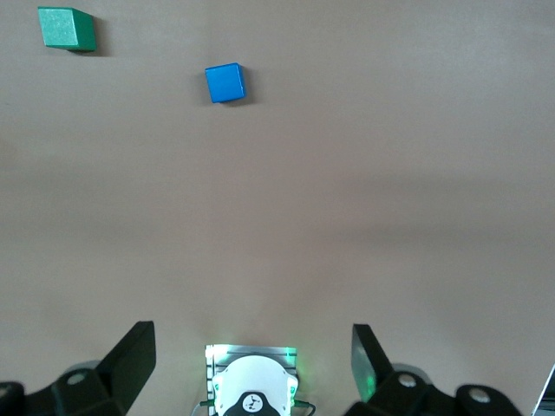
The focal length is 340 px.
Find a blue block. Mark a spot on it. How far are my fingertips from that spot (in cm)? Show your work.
Where the fingertips would meet: at (257, 331), depth ~ 16.4 cm
Blue block: at (226, 82), depth ~ 49.3 cm
Forward = object depth - fingertip depth = 49.3 - 16.4 = 32.9 cm
Right of the fingertips ~ -6.7 cm
Down from the fingertips ~ -24.7 cm
Straight-line distance = sqrt(forward**2 + right**2 + down**2) = sqrt(32.9**2 + (-6.7)**2 + (-24.7)**2) = 41.7 cm
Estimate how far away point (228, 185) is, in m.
0.595
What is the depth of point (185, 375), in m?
0.744
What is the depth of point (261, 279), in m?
0.659
